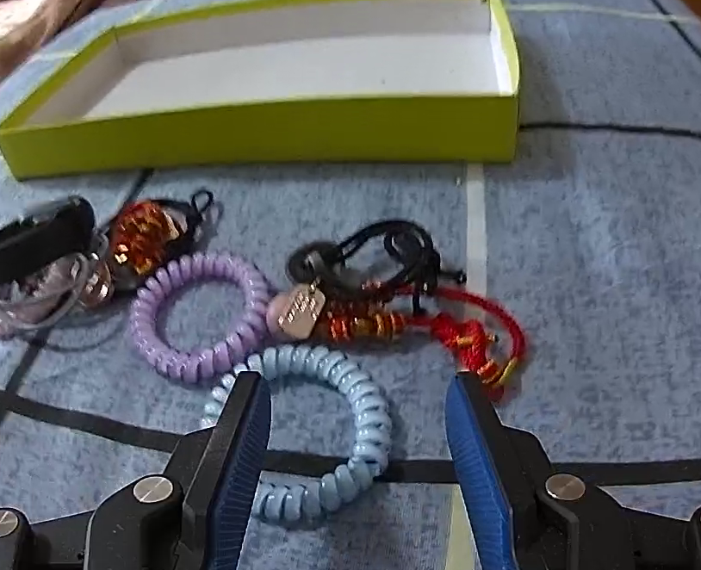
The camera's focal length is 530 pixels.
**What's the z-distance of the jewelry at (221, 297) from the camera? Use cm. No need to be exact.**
18 cm

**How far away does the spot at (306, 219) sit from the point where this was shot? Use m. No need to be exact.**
0.21 m

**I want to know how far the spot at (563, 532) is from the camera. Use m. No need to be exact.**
0.07 m

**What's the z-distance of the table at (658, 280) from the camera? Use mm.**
161 mm

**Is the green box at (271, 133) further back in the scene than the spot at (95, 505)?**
yep

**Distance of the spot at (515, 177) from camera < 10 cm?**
nope

